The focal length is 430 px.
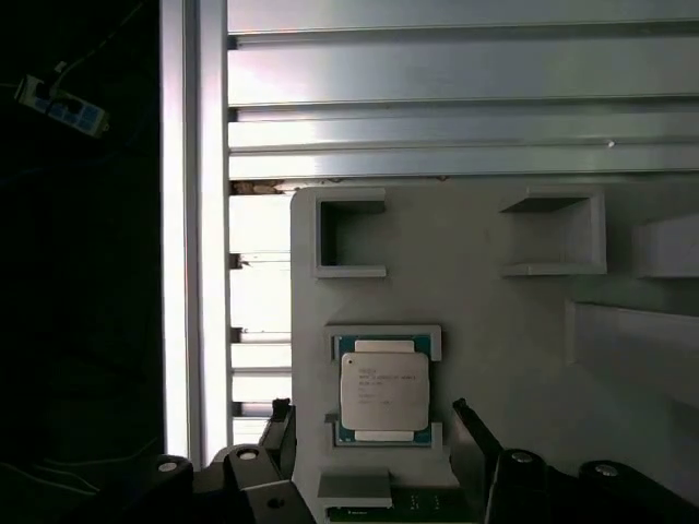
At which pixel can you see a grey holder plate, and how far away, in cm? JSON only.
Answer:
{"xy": [492, 329], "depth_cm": 22.1}

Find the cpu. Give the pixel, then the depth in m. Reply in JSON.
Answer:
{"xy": [382, 391], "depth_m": 0.208}

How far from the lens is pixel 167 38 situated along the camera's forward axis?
0.234 meters

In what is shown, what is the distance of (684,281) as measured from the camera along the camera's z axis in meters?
0.219

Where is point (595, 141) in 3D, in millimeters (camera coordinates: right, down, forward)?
(132, -68, 227)

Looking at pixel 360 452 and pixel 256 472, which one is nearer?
pixel 256 472

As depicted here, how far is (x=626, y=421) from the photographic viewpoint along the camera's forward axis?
8.62 inches

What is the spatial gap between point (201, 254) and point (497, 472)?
18.5 centimetres

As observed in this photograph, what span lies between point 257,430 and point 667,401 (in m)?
0.214

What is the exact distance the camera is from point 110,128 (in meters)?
1.054

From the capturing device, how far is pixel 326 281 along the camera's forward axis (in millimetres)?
225

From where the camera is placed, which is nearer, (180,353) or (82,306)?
(180,353)

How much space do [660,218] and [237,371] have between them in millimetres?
235

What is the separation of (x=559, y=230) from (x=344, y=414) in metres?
0.140

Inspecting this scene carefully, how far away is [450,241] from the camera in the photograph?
22.3 centimetres

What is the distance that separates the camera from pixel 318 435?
22.3 cm

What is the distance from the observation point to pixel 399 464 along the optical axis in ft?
0.729

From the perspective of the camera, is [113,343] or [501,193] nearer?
[501,193]

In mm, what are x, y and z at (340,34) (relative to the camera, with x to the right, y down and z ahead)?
(-4, -128, 233)
